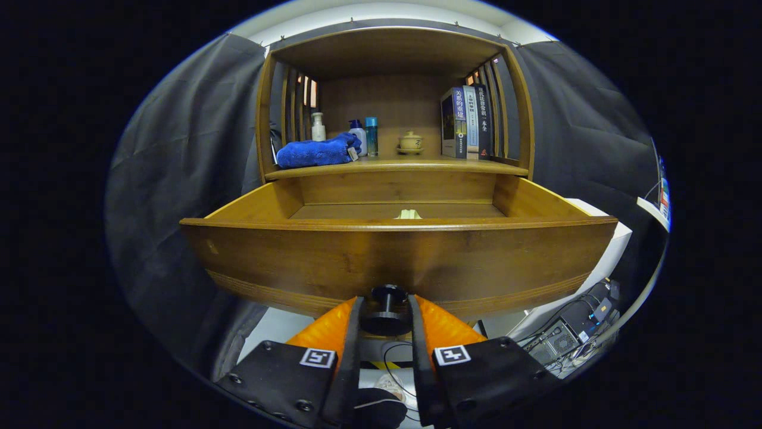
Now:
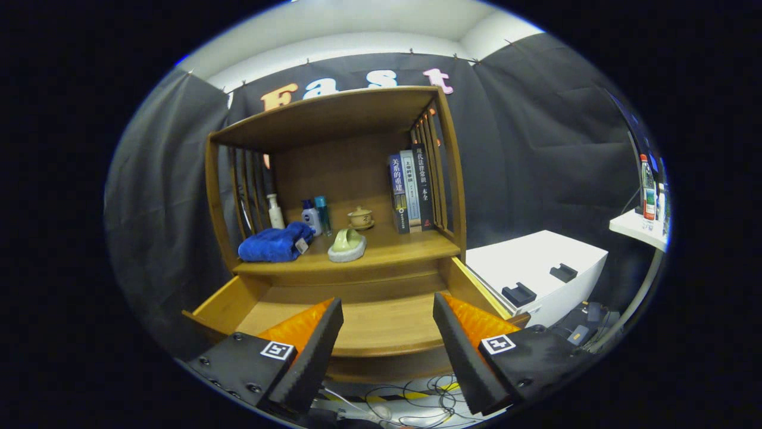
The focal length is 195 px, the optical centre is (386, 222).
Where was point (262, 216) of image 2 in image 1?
[304, 132]
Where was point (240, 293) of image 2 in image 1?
[268, 205]
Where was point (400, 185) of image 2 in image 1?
[462, 112]
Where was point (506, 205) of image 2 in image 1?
[540, 171]
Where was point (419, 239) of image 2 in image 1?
[479, 163]
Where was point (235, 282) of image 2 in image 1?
[266, 188]
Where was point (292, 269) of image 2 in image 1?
[343, 168]
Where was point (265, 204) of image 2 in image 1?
[308, 121]
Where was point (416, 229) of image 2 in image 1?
[473, 156]
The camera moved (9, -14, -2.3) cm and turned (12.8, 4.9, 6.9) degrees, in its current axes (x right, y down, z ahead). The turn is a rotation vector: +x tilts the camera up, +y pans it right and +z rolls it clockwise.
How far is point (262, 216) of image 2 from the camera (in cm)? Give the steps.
Same point in image 1: (304, 132)
Lens distortion: too large to triangulate
Depth ≈ 56.4 cm
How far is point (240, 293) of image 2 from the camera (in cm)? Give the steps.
Same point in image 1: (268, 205)
Lens distortion: too large to triangulate
Depth ≈ 34.9 cm
